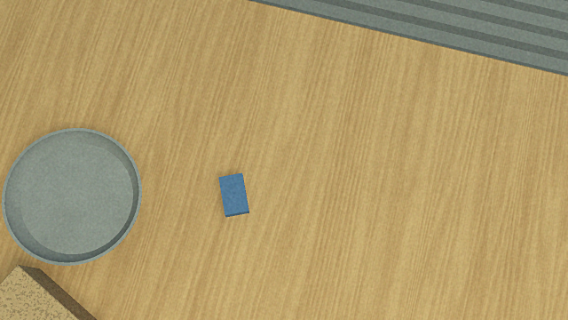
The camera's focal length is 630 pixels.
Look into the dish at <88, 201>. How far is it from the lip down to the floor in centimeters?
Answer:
1.6
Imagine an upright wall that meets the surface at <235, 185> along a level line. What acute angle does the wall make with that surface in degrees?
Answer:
90
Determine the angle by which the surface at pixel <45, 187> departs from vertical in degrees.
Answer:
90
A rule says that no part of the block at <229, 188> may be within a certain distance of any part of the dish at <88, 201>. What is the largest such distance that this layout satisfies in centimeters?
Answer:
7.7
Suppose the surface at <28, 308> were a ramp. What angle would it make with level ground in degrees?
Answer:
0
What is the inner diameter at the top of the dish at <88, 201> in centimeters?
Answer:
13.4
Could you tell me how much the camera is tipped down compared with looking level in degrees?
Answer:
76
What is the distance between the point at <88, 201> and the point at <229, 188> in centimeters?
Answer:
14.6
